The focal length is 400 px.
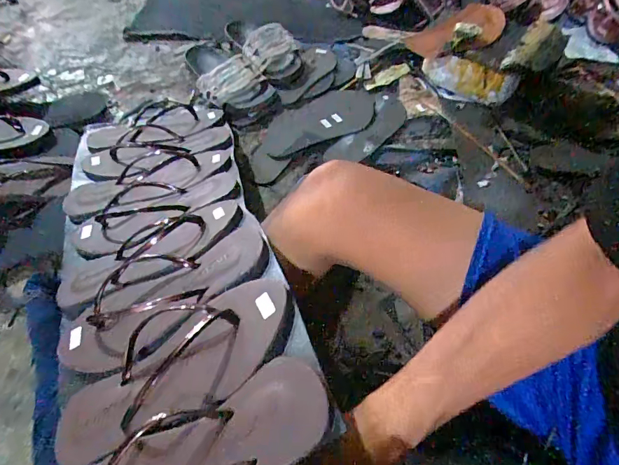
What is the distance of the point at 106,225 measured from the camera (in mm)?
544

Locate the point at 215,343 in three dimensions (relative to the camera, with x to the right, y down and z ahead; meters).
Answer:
(-0.081, 0.096, 0.348)

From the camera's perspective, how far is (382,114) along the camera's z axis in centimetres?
79.8

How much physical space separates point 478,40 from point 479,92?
10.3cm

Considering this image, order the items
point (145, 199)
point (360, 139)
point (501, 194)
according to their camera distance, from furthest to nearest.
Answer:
point (360, 139), point (501, 194), point (145, 199)

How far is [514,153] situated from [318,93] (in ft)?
1.272

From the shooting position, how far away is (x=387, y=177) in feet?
1.383

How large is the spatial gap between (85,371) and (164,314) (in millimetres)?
105

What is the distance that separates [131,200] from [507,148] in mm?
643

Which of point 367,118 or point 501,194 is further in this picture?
point 367,118

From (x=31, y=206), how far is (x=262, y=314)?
18.39 inches

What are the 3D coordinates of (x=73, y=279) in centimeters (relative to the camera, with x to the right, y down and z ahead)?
(-28.8, 5.7, 49.1)

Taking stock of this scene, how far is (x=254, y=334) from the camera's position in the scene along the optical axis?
1.109 ft

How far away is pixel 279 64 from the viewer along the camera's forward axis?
83.0cm

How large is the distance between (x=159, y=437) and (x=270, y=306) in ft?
0.438

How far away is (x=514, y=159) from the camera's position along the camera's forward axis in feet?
2.343

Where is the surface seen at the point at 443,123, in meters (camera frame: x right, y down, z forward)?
(0.265, -0.215, 0.794)

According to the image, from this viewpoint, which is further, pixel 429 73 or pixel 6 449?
pixel 429 73

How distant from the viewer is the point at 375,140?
76.1 cm

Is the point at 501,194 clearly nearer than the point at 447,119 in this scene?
Yes

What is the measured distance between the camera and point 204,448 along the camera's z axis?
0.988ft

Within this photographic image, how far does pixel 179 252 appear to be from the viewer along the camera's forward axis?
0.440 meters

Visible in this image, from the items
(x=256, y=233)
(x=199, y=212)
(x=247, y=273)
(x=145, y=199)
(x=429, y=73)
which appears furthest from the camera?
(x=429, y=73)
